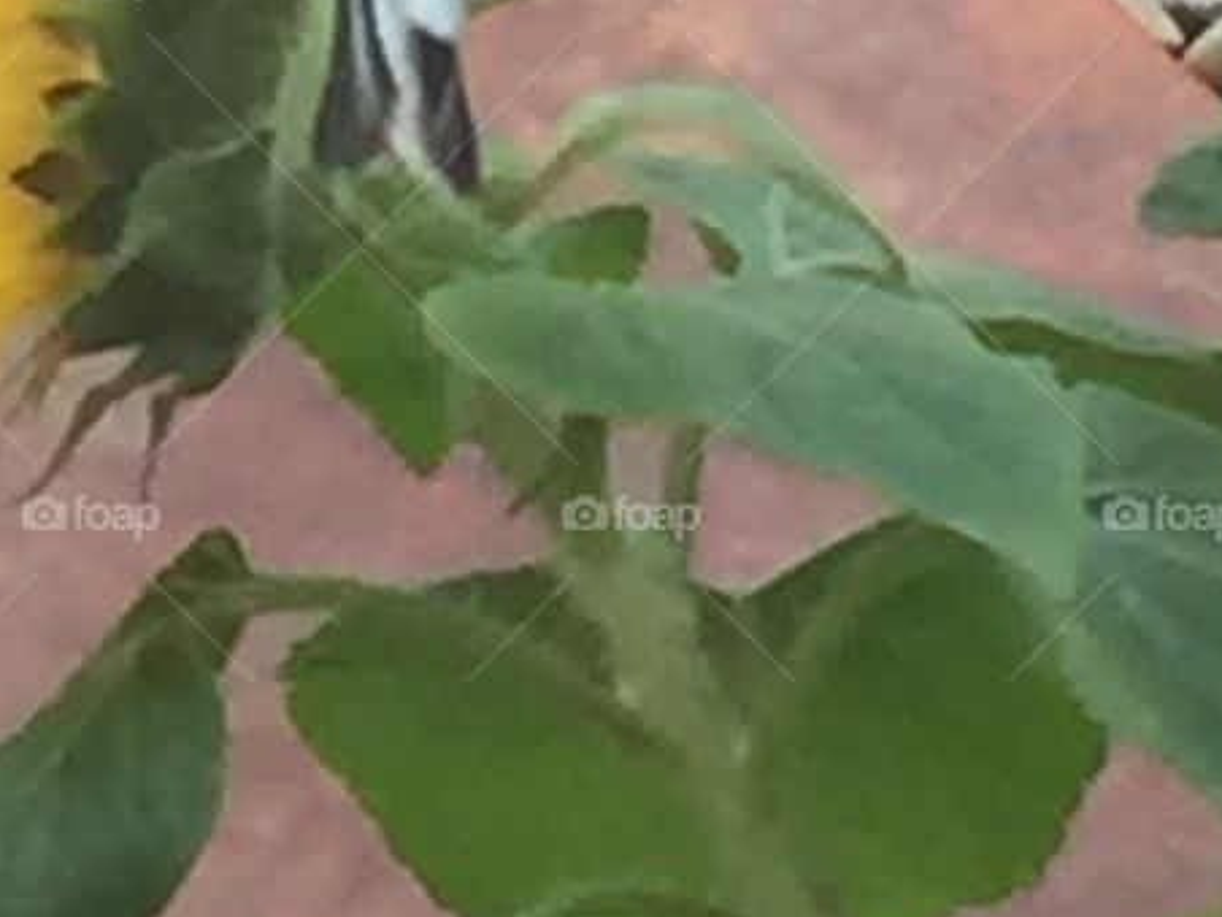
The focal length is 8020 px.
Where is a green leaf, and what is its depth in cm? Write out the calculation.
Pixel: (615, 815)
Edge pixels: (317, 753), (1098, 753)
Size in the image = 1098 - 317 = 781 px
Physical size ≈ 8.3 cm
Depth = focal length · physical size / size in the image = 8020 · 8.3 / 781 = 85.2 cm
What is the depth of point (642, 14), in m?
1.242
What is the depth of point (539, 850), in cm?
85.7
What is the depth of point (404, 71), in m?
0.776
